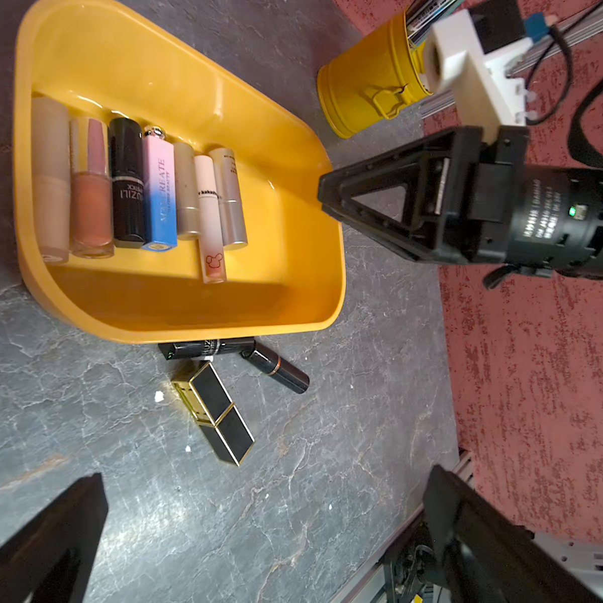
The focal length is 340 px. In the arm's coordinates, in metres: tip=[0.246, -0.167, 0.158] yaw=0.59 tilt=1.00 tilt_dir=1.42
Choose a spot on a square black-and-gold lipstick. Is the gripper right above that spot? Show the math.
Square black-and-gold lipstick: at (214, 412)
Where the gripper would land: (78, 431)
Gap right in the picture: about 0.081 m
Gap up in the picture: about 0.005 m
Picture right, in the arm's axes = (cos(yaw), sin(yaw)) = (cos(0.59), sin(0.59)) = (0.831, 0.556)
Picture up, in the arm's axes = (-sin(yaw), cos(yaw)) = (-0.556, 0.831)
Move = gap right * picture right + gap up * picture up = 0.081 * (0.831, 0.556) + 0.005 * (-0.556, 0.831) = (0.065, 0.049) m
New position = tip + move = (0.246, -0.167) + (0.065, 0.049) = (0.311, -0.118) m
Length of the move = sqrt(0.065^2 + 0.049^2) = 0.081 m
Lined up (within 0.02 m)? 0.081 >= 0.02, so no
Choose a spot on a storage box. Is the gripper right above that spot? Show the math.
Storage box: at (283, 235)
Where the gripper would land: (78, 431)
Gap right in the picture: about 0.173 m
Gap up in the picture: about 0.157 m
Picture right, in the arm's axes = (cos(yaw), sin(yaw)) = (cos(0.59), sin(0.59)) = (0.831, 0.556)
Picture up, in the arm's axes = (-sin(yaw), cos(yaw)) = (-0.556, 0.831)
Move = gap right * picture right + gap up * picture up = 0.173 * (0.831, 0.556) + 0.157 * (-0.556, 0.831) = (0.056, 0.227) m
New position = tip + move = (0.246, -0.167) + (0.056, 0.227) = (0.302, 0.060) m
Length of the move = sqrt(0.056^2 + 0.227^2) = 0.234 m
Lined up (within 0.02 m)? 0.234 >= 0.02, so no
